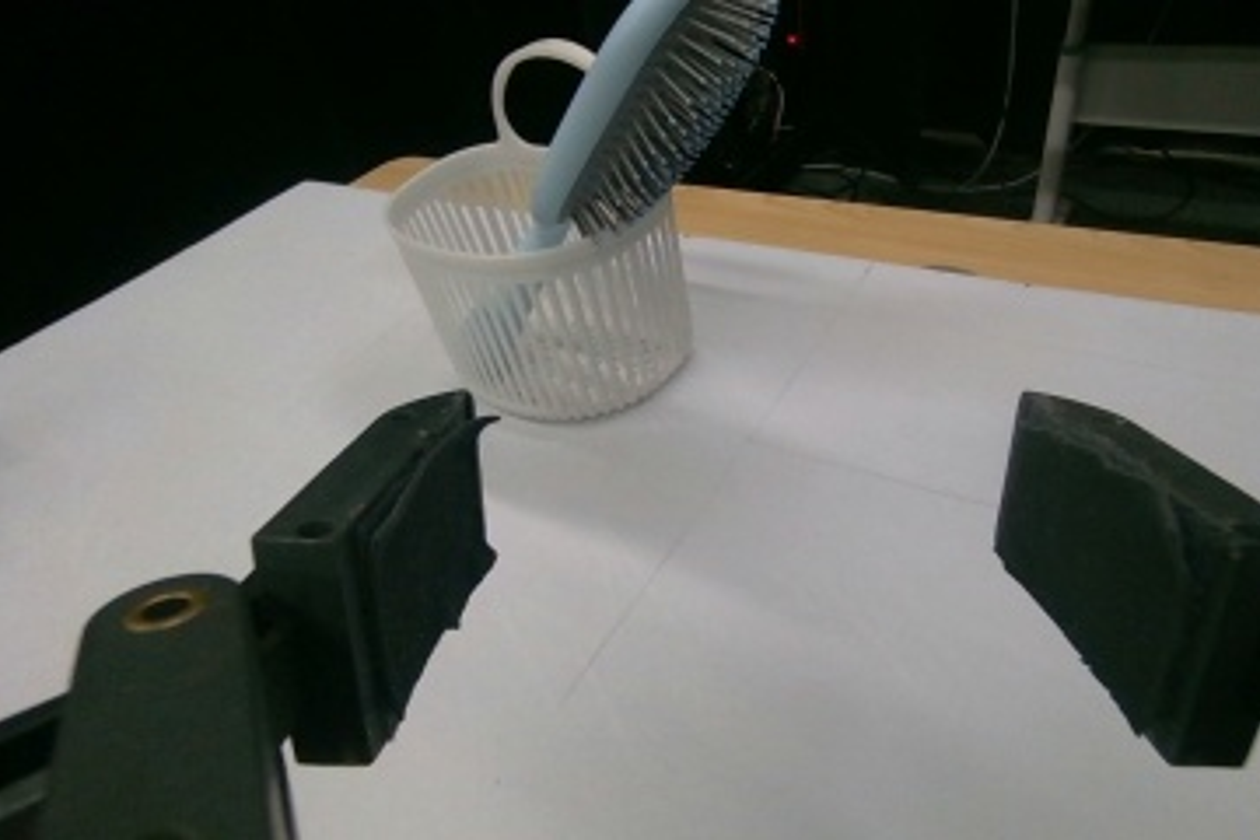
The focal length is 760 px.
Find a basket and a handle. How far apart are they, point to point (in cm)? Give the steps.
Basket: pixel (561, 320), depth ≈ 30.8 cm
Handle: pixel (551, 47), depth ≈ 32.7 cm
Gap across the image ≈ 12.1 cm
Depth gap = 32.7 - 30.8 = 1.9 cm
Straight-line distance = √(gap across the image² + depth gap²) = √(12.1² + 1.9²) = 12.2 cm
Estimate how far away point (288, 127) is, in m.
1.259
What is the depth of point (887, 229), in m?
0.480
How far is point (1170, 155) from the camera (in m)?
1.816
